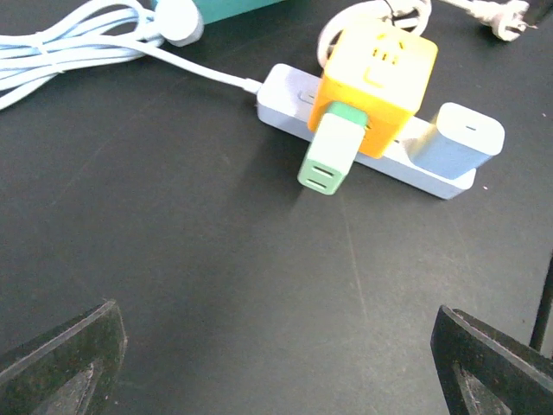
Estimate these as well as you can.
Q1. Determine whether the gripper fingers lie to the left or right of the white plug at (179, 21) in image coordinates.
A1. right

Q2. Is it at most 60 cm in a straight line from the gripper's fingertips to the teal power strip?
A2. yes

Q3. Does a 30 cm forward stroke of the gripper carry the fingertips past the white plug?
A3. yes

